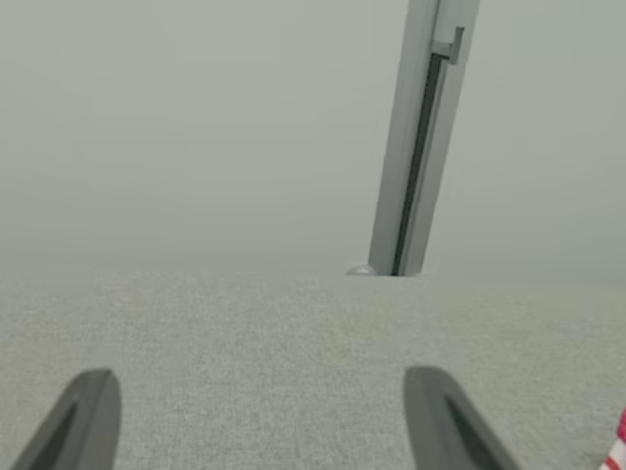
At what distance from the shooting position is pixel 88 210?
779 millimetres

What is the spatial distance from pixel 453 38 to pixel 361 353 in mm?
467

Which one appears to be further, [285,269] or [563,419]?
[285,269]

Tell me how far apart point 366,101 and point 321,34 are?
0.268 feet

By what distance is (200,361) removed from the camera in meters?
0.35

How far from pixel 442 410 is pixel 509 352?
0.32m

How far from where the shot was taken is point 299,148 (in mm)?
784

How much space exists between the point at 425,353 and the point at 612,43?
1.699 feet

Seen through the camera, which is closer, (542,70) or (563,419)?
(563,419)

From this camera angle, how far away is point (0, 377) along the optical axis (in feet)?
1.06

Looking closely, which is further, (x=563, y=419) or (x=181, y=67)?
(x=181, y=67)

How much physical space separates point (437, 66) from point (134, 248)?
0.37 meters

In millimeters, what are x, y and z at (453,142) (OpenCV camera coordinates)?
(147, -96, 789)

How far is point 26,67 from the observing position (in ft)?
2.37

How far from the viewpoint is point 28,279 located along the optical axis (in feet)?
1.43

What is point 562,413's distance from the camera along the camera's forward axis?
0.34m

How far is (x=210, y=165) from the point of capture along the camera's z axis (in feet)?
2.55

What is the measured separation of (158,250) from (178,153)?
0.359 ft

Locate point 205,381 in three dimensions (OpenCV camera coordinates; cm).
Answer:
(-5.2, 7.0, 33.6)

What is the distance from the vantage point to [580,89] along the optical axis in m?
0.78

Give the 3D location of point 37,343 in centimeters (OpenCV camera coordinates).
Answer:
(-14.1, 5.5, 35.7)
